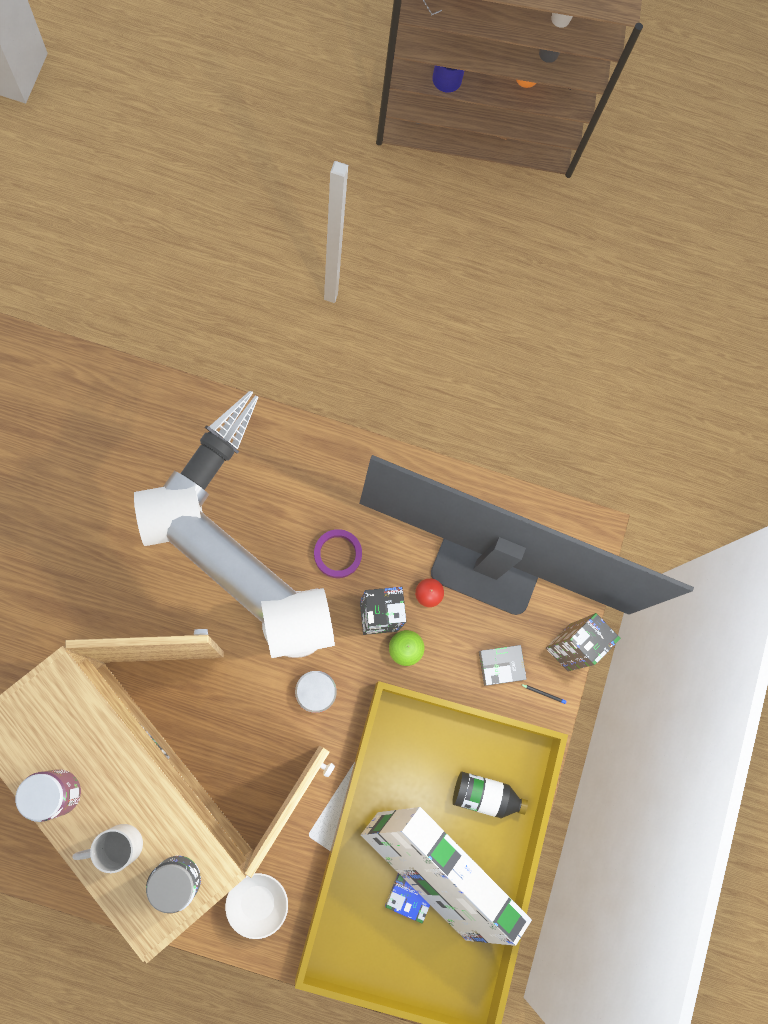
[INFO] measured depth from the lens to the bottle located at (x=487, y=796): 7.0 feet.
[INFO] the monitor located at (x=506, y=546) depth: 6.7 feet.
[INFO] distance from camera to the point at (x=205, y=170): 10.7 feet.
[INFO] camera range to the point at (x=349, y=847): 7.1 feet.
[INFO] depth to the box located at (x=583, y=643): 6.8 feet.
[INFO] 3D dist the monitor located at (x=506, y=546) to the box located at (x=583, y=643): 0.8 feet.
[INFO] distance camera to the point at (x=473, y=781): 7.1 feet.
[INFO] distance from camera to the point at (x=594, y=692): 9.9 feet.
